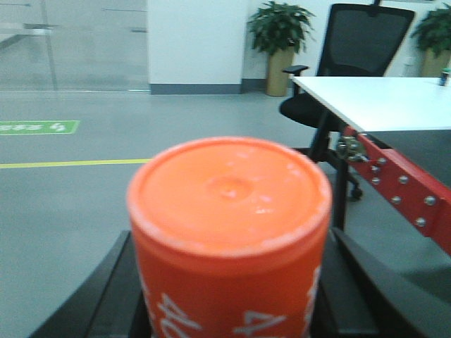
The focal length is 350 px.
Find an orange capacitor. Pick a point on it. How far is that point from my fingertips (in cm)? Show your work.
Where the fingertips would meet: at (225, 243), depth ≈ 12.0 cm
Orange capacitor: at (229, 211), depth ≈ 7.8 cm
Forward = object depth - fingertip depth = 7.8 - 12.0 = -4.2 cm
Right of the fingertips ≈ 0.1 cm
Down from the fingertips ≈ -1.8 cm
Total distance = √(forward² + right² + down²) = √((-4.2)² + 0.1² + (-1.8)²) = 4.6 cm
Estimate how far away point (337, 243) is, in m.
0.11
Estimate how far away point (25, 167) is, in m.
2.28
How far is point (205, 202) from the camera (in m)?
0.08
